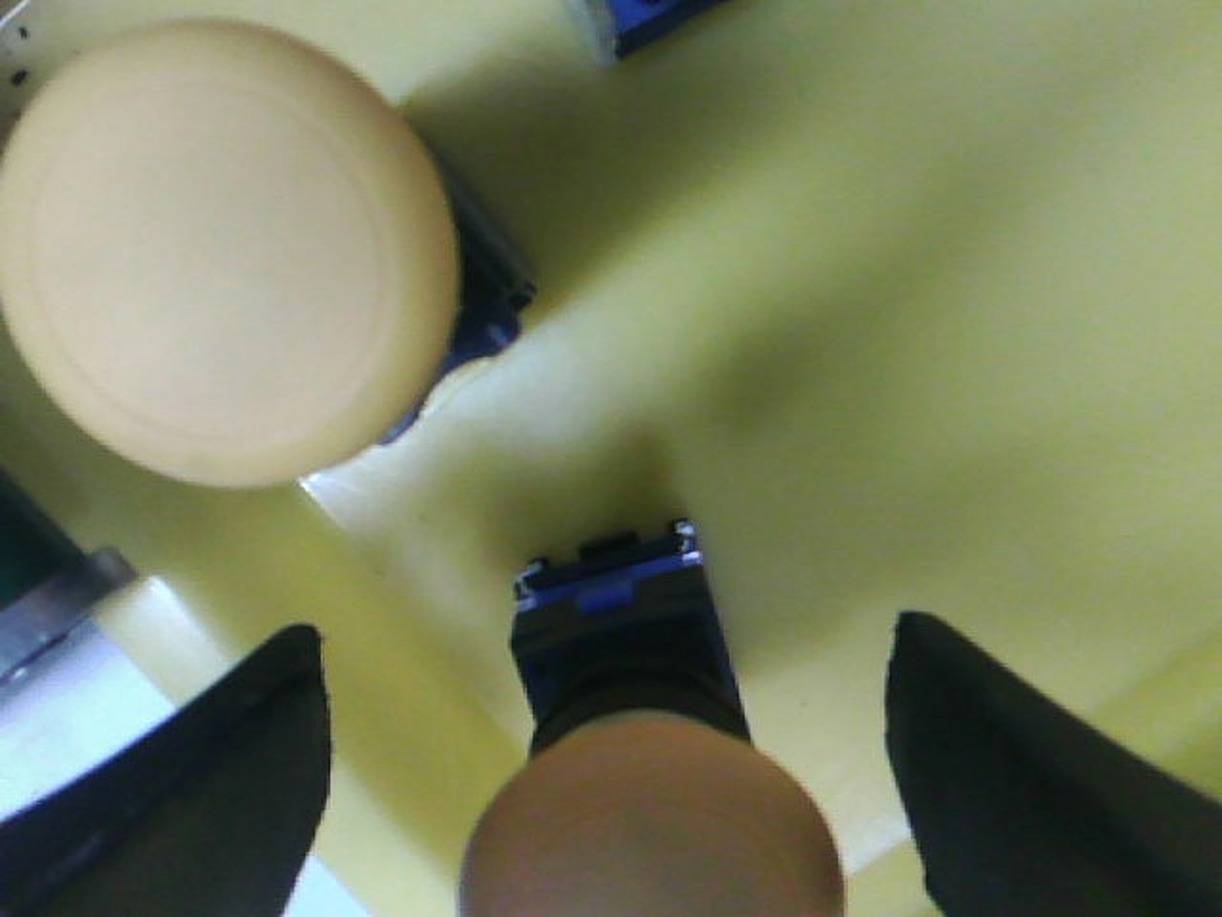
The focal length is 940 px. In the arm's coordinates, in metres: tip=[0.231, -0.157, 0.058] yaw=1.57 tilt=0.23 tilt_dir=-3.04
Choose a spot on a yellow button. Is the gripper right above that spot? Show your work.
Yellow button: at (231, 249)
Where the gripper would land: (628, 694)
Error right in the picture: about -0.032 m
Error up in the picture: about 0.053 m
Picture right, in the arm's axes = (cos(yaw), sin(yaw)) = (cos(1.57), sin(1.57)) = (0.001, 1.000)
Picture up, in the arm's axes = (-sin(yaw), cos(yaw)) = (-1.000, 0.001)
Move = error right * picture right + error up * picture up = -0.032 * (0.001, 1.000) + 0.053 * (-1.000, 0.001) = (-0.053, -0.032) m
New position = tip + move = (0.231, -0.157) + (-0.053, -0.032) = (0.178, -0.189) m
Distance to move = sqrt((-0.053)^2 + (-0.032)^2) = 0.062 m
Lined up (within 0.02 m)? 0.062 >= 0.02, so no
